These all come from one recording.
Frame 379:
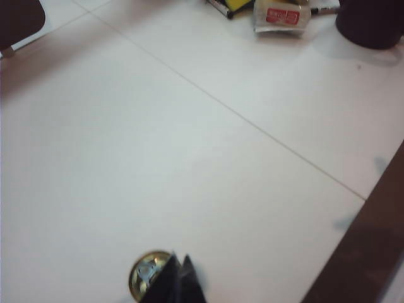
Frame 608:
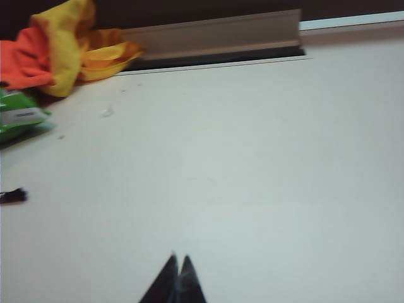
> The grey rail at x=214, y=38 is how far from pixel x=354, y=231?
About 48.8 cm
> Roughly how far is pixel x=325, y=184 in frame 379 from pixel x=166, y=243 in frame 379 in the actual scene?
About 26.7 cm
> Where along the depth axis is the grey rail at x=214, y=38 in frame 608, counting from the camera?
About 59.7 cm
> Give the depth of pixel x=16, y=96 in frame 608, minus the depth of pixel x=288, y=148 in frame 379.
-10.6 cm
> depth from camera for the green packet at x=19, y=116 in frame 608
About 39.3 cm
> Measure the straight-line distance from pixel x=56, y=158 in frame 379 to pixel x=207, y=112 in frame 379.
About 26.9 cm
